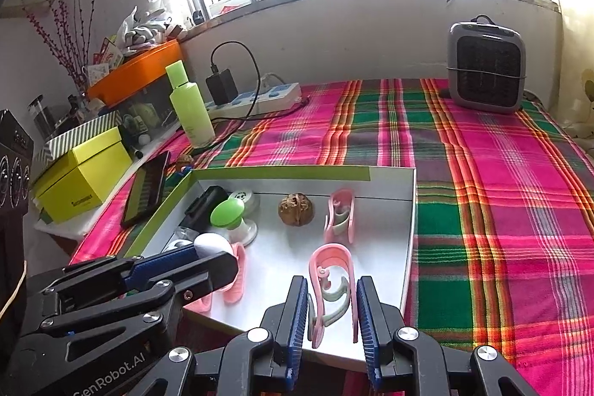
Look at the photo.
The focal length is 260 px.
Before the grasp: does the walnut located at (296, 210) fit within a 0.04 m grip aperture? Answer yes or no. Yes.
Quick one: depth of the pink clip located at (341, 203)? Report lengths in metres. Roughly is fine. 0.21 m.
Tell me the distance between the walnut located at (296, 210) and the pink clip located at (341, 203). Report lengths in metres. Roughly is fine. 0.04 m.
